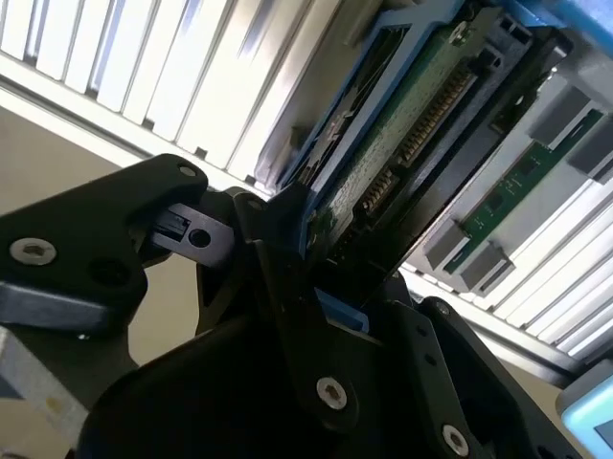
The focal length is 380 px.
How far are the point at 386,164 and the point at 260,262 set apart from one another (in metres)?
0.05

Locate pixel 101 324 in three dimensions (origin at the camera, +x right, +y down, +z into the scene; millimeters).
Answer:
(-36, 17, 66)

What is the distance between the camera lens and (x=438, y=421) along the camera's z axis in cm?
7.1

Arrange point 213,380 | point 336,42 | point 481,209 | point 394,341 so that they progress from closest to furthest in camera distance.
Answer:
point 213,380 → point 394,341 → point 336,42 → point 481,209

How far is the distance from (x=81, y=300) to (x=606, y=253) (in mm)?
362

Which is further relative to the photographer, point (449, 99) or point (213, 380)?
point (449, 99)

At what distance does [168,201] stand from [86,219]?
0.072ft

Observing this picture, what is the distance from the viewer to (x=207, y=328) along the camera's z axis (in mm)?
98

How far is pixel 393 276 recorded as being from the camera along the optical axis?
0.419 feet

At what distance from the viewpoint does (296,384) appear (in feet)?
0.21

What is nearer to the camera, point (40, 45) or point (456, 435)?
point (456, 435)

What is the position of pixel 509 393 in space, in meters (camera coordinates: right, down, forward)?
(0.050, 0.041, 0.092)

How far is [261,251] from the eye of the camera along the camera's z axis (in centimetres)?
9.4

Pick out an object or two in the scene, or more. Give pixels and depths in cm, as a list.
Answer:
- disk [402,143]: 10.8 cm

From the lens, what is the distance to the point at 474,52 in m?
0.10

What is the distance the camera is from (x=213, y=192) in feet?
0.39

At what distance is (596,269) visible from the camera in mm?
305

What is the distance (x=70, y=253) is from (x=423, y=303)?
3.81 inches
